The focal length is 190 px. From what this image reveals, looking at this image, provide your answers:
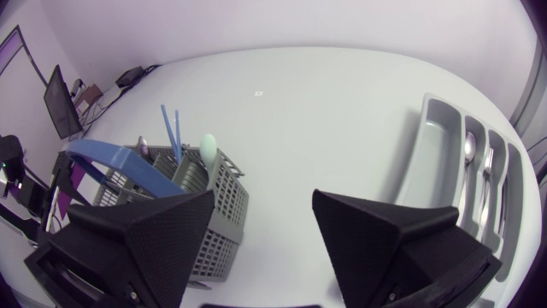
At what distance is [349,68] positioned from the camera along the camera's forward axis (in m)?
0.442

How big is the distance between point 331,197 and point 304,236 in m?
0.181

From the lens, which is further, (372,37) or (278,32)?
(278,32)

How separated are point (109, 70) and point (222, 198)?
5.625 feet

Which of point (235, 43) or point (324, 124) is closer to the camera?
point (324, 124)

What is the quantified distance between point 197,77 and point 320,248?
0.629 meters

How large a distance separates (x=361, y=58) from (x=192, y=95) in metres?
0.506

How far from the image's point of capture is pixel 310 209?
0.258 meters

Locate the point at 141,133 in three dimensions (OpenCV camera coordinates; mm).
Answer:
(-380, -31, 508)

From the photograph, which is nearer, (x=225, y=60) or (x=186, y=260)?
(x=186, y=260)

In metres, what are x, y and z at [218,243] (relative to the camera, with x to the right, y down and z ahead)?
(-0.055, 0.115, 0.200)

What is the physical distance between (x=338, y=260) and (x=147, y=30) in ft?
3.635

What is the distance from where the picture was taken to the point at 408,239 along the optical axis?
40 mm

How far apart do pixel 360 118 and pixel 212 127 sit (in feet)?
1.023

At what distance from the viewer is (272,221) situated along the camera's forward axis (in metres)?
0.262

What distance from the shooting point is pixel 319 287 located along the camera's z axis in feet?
0.611

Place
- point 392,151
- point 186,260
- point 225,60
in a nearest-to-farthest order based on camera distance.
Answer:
point 186,260, point 392,151, point 225,60

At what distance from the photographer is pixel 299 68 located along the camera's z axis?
1.616ft

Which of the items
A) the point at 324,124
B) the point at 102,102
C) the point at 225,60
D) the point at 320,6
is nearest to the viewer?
the point at 324,124

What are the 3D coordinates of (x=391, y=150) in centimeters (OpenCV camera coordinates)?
(21.0, 1.0, 27.5)

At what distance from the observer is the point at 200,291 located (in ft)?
0.692

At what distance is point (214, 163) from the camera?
0.202 m

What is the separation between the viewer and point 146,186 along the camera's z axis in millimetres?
123
